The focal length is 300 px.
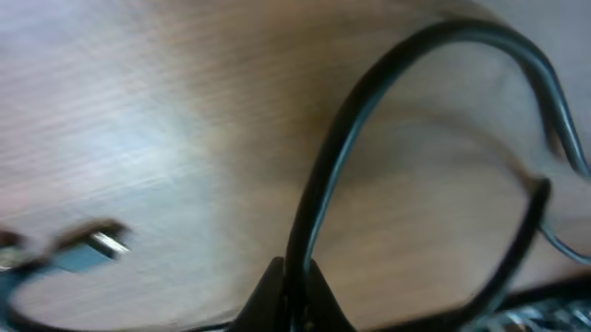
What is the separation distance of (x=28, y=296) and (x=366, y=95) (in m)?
0.179

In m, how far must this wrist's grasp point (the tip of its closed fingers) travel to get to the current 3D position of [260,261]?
0.073

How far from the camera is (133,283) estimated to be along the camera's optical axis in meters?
0.153

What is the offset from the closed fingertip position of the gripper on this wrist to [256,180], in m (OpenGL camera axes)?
(-0.014, 0.029, -0.017)

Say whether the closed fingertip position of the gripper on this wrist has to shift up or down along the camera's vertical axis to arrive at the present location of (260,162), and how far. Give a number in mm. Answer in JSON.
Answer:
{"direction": "up", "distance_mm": 35}

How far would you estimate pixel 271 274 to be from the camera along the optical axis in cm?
7.8

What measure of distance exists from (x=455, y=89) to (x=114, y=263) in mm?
157

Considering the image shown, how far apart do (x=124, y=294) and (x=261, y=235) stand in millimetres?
87

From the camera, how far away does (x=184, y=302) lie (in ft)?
0.607

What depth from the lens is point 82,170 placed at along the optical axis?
0.092 meters

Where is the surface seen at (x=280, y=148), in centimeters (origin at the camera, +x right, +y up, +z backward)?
(-0.5, 0.7, -10.3)

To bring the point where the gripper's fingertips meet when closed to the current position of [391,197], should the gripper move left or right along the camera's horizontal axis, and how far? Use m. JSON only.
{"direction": "right", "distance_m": 0.046}

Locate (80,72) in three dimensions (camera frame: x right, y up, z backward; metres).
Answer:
(-0.051, 0.023, -0.071)

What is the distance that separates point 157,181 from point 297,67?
0.061 m

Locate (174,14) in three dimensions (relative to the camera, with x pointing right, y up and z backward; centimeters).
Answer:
(-2.7, 3.4, -6.5)

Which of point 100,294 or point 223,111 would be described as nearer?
point 223,111

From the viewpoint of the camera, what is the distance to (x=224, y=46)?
0.073 meters

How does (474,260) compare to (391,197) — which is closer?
(391,197)

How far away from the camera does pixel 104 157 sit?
90 mm

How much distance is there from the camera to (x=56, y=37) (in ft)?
0.210

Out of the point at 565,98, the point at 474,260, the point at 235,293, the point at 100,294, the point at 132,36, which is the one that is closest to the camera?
the point at 132,36

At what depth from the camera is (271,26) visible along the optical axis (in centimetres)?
7.2

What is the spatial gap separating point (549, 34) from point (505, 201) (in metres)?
0.109

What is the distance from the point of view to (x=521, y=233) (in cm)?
21.4

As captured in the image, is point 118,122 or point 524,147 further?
point 524,147

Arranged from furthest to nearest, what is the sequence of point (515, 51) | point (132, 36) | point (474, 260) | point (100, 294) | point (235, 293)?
point (474, 260) > point (235, 293) > point (100, 294) > point (515, 51) > point (132, 36)

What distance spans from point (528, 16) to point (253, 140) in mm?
87
